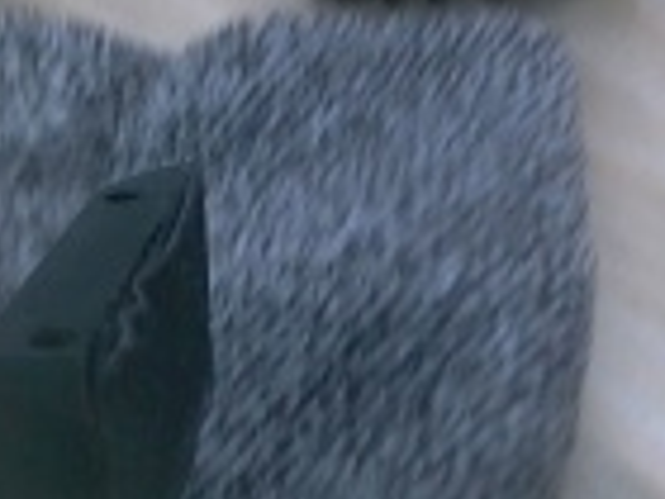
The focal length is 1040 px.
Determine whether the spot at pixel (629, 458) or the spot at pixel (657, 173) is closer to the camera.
The spot at pixel (629, 458).

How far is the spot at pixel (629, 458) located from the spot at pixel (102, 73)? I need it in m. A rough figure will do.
0.11 m.

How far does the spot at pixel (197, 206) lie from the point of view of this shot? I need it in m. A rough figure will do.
0.09 m.

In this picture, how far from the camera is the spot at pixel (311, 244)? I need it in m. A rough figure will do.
0.15 m.

